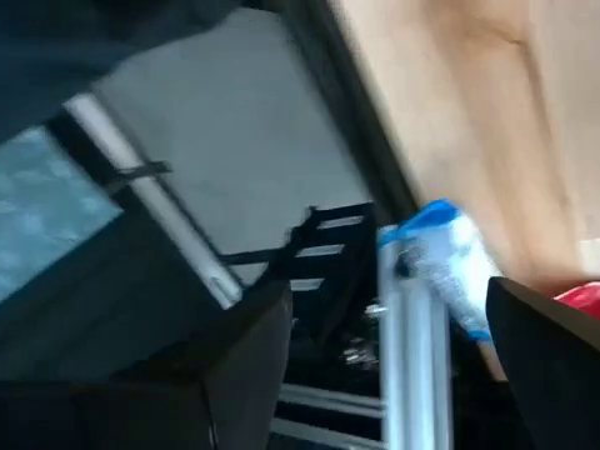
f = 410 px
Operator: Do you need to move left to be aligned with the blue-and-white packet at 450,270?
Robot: No.
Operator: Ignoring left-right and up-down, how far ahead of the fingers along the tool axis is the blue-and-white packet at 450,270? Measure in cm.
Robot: 4.1 cm.
